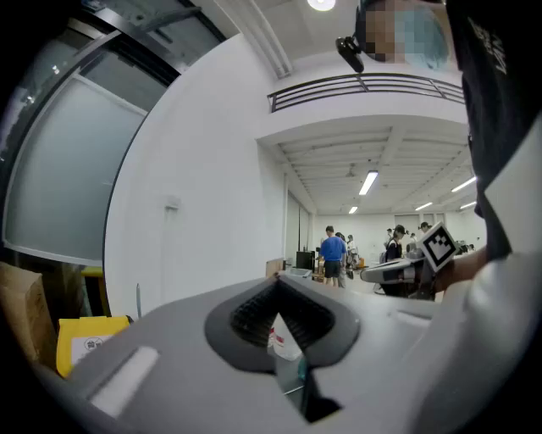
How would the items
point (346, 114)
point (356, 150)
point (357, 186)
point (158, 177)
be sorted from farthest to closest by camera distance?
point (357, 186)
point (356, 150)
point (346, 114)
point (158, 177)

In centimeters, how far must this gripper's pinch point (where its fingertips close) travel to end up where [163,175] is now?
93.4

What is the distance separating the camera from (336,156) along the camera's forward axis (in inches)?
84.23

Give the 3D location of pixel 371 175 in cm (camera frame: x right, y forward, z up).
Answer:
(183.9, 199.4, 75.2)

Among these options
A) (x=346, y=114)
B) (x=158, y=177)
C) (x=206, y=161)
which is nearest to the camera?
(x=158, y=177)

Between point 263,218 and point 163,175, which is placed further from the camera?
point 263,218

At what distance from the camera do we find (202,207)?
0.919 m

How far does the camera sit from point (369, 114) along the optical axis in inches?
38.49

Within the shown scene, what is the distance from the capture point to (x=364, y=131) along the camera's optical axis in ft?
4.640

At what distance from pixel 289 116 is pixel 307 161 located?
1139mm

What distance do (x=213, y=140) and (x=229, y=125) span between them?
1.085 feet

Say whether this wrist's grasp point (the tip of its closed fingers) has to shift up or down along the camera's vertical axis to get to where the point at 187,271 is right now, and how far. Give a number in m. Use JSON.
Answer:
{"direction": "down", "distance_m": 0.347}

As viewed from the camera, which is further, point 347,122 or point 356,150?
point 356,150

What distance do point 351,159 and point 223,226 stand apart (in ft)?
8.262

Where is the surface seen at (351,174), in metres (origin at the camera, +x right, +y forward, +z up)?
(1.420, 2.065, 0.748)

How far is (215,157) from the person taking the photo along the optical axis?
102.4 cm

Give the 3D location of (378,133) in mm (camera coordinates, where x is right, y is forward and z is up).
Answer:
(1532, 1342, 1184)

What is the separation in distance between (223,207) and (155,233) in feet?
1.983

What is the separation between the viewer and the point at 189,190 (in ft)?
2.670

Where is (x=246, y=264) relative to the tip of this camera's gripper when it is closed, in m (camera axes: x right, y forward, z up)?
(-0.304, 1.258, -0.499)

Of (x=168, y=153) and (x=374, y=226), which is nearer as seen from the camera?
(x=168, y=153)

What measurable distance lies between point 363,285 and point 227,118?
4.684 metres

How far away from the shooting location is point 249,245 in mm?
1433

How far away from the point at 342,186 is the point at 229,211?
3.338 metres

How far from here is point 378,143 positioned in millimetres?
1539

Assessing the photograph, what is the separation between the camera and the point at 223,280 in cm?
104.9

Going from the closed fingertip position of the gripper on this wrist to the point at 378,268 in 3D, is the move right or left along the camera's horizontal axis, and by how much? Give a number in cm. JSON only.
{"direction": "right", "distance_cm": 18.6}
